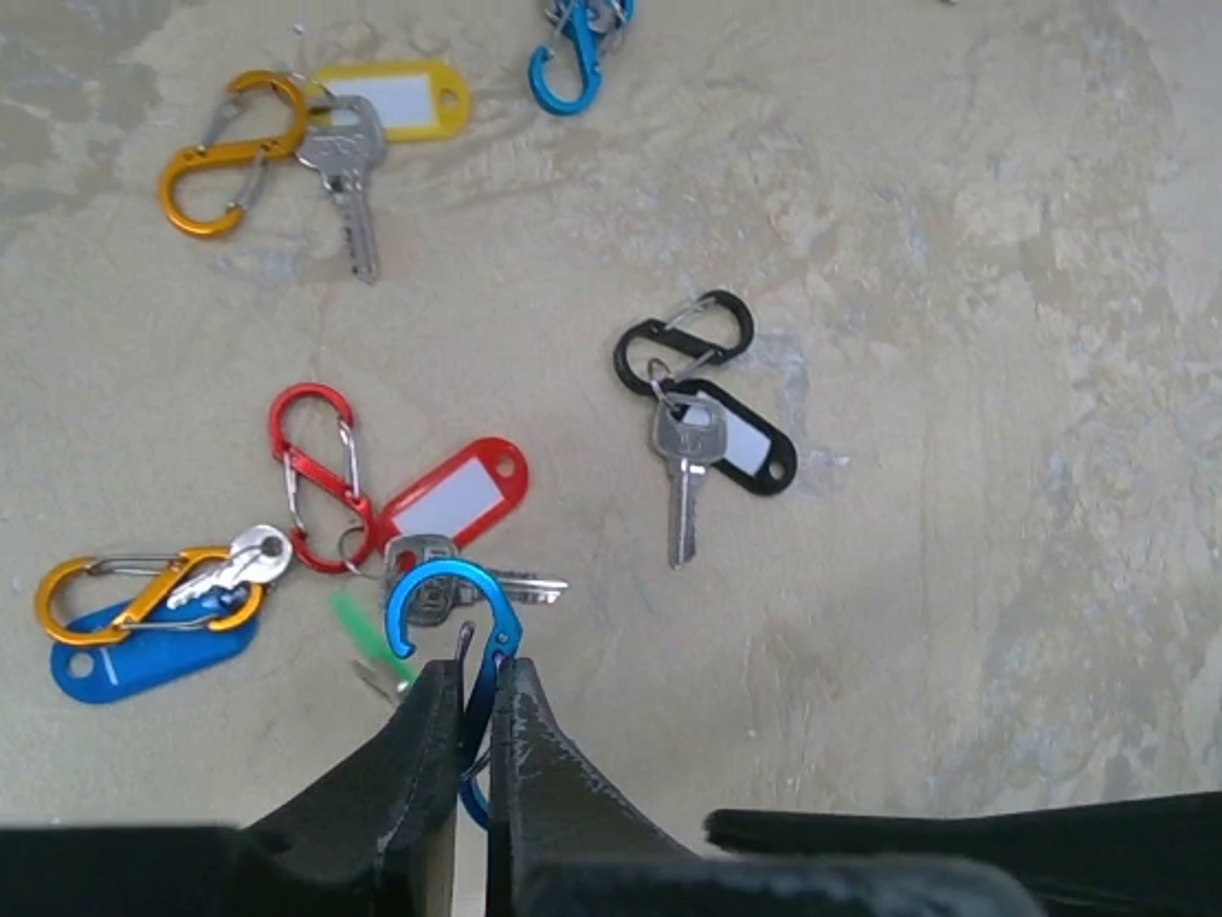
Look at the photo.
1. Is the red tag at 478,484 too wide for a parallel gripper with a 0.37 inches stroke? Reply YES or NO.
YES
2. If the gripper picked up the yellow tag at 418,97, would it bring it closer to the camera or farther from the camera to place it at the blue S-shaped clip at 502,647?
closer
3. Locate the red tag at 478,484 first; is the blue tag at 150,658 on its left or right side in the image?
left
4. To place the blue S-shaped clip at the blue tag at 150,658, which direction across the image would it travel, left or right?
left
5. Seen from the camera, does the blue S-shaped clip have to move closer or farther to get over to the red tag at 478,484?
farther
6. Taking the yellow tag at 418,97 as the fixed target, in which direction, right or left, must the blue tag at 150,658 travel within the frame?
right
